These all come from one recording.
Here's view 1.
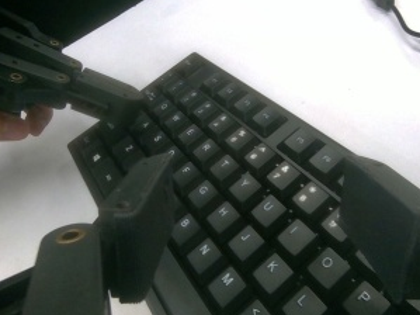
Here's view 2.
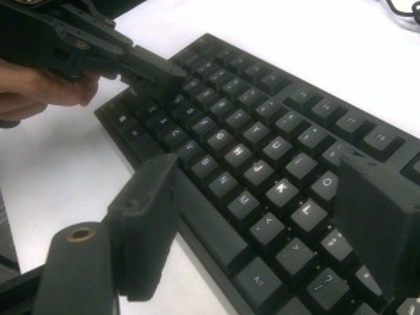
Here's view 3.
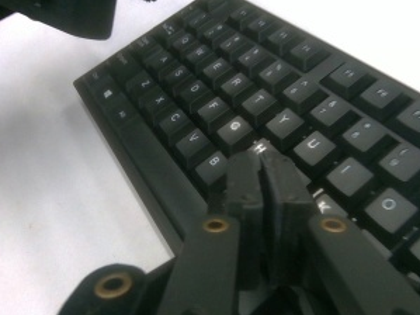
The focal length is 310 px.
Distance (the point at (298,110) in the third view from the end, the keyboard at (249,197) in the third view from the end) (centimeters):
9
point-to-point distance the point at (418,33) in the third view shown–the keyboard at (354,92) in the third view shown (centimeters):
8
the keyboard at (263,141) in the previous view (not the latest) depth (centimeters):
19
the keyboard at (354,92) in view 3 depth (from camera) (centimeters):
14
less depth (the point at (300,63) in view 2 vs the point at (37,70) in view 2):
point at (37,70) in view 2
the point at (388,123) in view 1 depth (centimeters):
18
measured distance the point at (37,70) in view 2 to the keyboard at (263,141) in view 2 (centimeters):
15
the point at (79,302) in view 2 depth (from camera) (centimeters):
5
